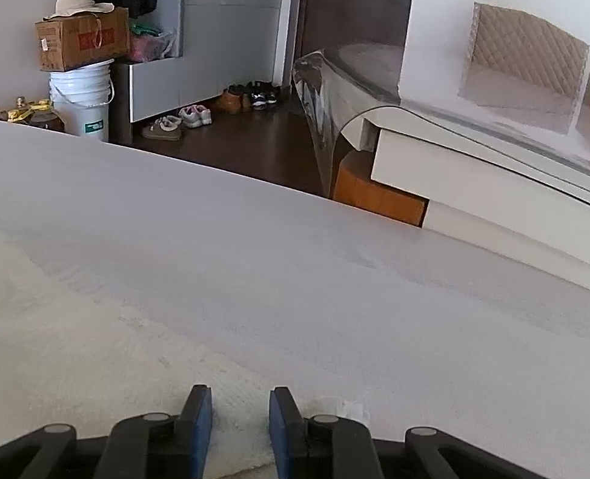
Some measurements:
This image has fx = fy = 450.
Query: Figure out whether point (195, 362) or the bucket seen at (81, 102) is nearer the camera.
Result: point (195, 362)
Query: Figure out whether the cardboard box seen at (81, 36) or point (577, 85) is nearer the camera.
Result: point (577, 85)
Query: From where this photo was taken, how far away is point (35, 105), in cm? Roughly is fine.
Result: 166 centimetres
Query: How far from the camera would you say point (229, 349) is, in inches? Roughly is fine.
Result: 8 inches
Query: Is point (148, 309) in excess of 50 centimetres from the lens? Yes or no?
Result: no
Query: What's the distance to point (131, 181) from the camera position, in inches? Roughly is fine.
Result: 13 inches
